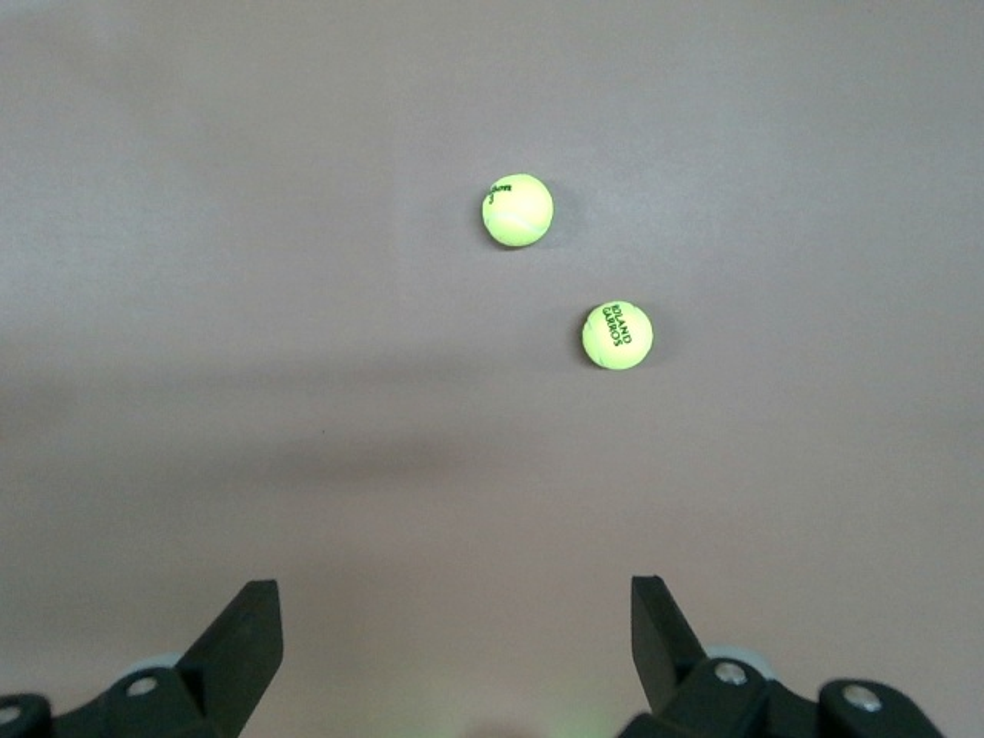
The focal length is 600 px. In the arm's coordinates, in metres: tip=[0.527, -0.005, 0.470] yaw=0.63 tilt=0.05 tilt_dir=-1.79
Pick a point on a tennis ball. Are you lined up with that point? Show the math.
Tennis ball: pixel (517, 206)
Where the gripper would land: (497, 361)
Gap right in the image ≈ 0.021 m
Gap up in the image ≈ 0.152 m
Image right, in the arm's axes = (cos(yaw), sin(yaw)) = (cos(0.63), sin(0.63)) = (0.808, 0.589)
Image up, in the arm's axes = (-sin(yaw), cos(yaw)) = (-0.589, 0.808)
Move = gap right × image right + gap up × image up = 0.021 × (0.808, 0.589) + 0.152 × (-0.589, 0.808) = (-0.073, 0.135) m
New position = tip + move = (0.527, -0.005) + (-0.073, 0.135) = (0.454, 0.130) m
Distance to move = √((-0.073)² + 0.135²) = 0.153 m
Lined up (within 0.02 m)? 0.153 ≥ 0.02, so no
